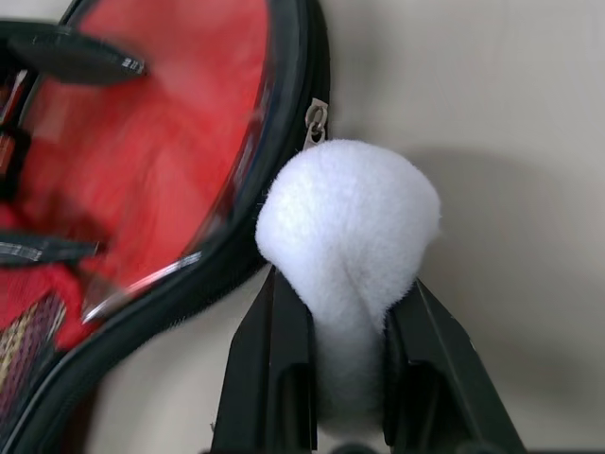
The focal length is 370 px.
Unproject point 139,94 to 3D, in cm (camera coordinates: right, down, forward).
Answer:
(-6.3, -5.3, 14.8)

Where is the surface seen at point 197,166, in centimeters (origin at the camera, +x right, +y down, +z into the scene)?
(-3.1, -1.9, 11.5)

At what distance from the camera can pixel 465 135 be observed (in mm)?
103

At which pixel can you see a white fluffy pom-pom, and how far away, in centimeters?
[350,218], 6.5 centimeters

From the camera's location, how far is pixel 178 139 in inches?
4.89

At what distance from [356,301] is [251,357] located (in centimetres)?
2.0

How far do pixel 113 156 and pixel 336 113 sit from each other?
0.09 m

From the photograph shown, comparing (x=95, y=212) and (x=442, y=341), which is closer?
(x=442, y=341)

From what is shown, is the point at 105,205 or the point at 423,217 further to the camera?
the point at 105,205

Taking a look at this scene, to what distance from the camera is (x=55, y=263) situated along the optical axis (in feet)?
0.39

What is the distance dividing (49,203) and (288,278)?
5.10 inches

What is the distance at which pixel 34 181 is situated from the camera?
16.0cm

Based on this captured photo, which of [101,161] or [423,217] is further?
[101,161]

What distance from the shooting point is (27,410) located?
0.371 ft

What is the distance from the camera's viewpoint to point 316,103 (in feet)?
0.36

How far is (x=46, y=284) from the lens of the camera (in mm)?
123

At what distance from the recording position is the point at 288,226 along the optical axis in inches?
2.69

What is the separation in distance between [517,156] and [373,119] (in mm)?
41
